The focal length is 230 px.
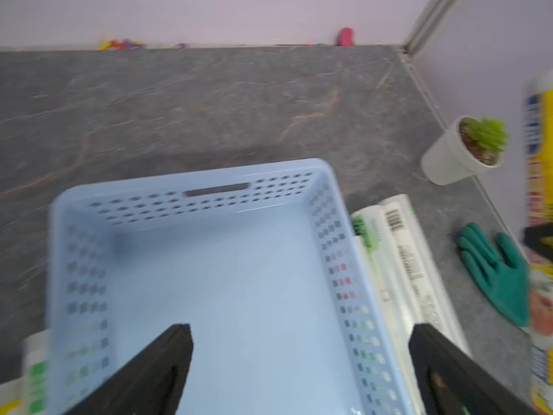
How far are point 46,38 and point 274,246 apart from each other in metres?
0.41

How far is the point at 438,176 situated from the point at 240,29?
43.5 centimetres

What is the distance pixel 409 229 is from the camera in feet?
1.03

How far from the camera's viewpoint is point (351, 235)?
0.26 m

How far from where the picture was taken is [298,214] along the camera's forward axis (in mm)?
332

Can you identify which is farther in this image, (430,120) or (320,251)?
(430,120)

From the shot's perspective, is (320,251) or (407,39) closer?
(320,251)

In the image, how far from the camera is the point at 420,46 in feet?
1.82

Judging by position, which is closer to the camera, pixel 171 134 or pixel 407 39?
pixel 171 134

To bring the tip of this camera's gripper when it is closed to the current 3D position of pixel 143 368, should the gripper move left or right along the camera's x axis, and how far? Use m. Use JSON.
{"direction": "left", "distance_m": 0.050}

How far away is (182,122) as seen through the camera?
0.34m

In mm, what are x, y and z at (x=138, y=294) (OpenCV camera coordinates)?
(-145, 86, 261)

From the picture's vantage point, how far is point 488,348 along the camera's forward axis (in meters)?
0.32

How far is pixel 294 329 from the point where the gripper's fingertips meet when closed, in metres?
0.20

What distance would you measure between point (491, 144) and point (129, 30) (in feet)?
1.89

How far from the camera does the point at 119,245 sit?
271 mm

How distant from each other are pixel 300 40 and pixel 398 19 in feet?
0.85

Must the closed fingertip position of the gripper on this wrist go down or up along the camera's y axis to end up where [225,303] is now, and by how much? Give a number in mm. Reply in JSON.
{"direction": "down", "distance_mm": 53}

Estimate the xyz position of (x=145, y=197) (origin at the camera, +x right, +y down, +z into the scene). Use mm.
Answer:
(-120, -9, 227)

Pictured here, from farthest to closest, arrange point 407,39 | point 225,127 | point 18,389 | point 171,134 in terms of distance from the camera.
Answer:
point 407,39 > point 225,127 > point 171,134 > point 18,389

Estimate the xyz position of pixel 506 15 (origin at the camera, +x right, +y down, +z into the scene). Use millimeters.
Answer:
(438, -341, 401)

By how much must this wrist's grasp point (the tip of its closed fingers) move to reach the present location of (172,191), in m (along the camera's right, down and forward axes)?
(-0.106, -0.064, 0.134)

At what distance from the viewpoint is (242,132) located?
0.36 m

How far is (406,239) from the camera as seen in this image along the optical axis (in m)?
0.31

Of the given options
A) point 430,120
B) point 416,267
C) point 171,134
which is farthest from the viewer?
point 430,120

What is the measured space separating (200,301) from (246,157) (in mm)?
189

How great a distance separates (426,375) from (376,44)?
2.074 feet
